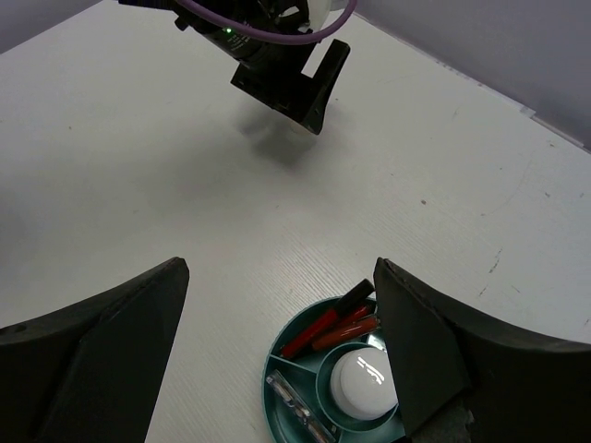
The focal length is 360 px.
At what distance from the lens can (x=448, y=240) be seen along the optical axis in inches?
17.22

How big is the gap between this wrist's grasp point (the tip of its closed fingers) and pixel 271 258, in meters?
0.290

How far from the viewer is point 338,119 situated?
52.8cm

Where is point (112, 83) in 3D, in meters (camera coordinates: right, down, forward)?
(-0.301, -0.235, 0.587)

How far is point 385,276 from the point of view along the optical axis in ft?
0.442

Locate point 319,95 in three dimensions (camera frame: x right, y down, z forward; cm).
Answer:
(2.6, -14.6, 40.1)

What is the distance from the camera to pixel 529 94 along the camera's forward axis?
52.9 centimetres

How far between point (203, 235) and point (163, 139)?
0.175 metres

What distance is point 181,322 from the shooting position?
1.341 ft

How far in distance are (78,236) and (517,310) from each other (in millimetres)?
537

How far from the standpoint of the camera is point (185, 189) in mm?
487

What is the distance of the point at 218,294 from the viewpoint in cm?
42.1

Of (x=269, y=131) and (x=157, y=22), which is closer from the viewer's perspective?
(x=269, y=131)

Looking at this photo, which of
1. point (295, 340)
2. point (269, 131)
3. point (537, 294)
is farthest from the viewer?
point (269, 131)

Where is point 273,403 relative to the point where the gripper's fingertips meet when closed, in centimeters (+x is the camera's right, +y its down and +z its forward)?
(-1.3, 13.7, 16.2)

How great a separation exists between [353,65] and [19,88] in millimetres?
552

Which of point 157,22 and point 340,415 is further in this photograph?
point 157,22

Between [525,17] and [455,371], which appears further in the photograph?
[525,17]

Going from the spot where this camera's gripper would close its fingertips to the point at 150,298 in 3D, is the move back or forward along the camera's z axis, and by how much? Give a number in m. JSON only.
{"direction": "back", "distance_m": 0.038}

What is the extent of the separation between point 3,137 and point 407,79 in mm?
628

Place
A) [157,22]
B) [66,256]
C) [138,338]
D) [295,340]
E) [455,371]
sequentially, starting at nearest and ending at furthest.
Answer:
[455,371], [138,338], [295,340], [66,256], [157,22]

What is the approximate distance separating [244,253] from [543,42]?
1.572 ft

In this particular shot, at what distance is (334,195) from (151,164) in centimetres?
26.1

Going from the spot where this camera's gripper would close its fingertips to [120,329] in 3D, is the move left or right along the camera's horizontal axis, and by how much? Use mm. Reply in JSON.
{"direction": "left", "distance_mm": 39}

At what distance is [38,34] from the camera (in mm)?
672

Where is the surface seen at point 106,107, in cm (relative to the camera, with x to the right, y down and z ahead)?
(-29.7, -18.8, 56.3)

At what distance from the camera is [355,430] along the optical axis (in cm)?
24.5
